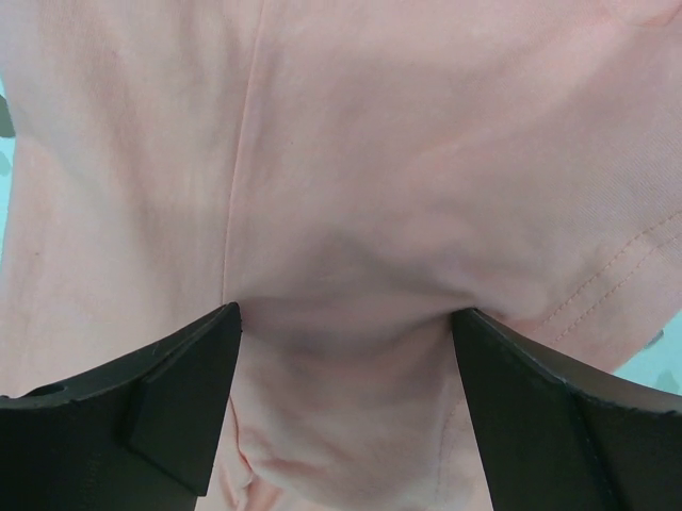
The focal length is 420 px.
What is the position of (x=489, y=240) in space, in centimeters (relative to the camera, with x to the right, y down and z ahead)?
(4.4, -0.7, 13.1)

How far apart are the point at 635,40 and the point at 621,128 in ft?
0.079

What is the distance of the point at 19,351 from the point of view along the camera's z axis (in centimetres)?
17.0

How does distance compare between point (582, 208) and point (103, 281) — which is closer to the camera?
point (582, 208)

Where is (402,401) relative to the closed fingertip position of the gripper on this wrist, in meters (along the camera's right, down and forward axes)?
(0.021, 0.033, 0.003)

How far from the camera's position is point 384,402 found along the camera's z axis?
0.153 meters

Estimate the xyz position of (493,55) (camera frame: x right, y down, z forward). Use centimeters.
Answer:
(4.3, -6.1, 12.3)

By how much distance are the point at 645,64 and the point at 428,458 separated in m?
0.146

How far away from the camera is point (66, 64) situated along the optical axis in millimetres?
136

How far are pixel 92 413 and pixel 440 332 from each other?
0.108 m

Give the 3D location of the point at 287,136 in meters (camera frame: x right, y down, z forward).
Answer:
(-0.020, -0.040, 0.134)

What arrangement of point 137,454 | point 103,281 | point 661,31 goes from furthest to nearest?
1. point 103,281
2. point 661,31
3. point 137,454

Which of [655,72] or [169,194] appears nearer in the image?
[655,72]

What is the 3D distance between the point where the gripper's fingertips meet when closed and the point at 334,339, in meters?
0.010

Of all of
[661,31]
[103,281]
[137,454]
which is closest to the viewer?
[137,454]

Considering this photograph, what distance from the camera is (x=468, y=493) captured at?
159mm

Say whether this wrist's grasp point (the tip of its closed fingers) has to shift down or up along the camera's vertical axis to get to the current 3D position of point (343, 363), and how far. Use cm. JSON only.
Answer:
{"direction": "down", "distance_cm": 1.9}

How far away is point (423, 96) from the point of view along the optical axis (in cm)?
12.8

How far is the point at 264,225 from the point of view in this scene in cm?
13.9

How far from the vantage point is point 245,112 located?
0.440 ft

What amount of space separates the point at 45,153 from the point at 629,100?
193 millimetres

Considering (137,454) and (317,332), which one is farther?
(317,332)

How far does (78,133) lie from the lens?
141 mm

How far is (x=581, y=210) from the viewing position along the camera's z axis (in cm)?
12.9

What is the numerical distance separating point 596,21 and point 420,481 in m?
0.163

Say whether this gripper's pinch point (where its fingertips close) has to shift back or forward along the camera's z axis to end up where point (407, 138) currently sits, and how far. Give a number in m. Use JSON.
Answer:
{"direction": "back", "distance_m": 0.019}

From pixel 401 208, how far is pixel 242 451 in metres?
0.114
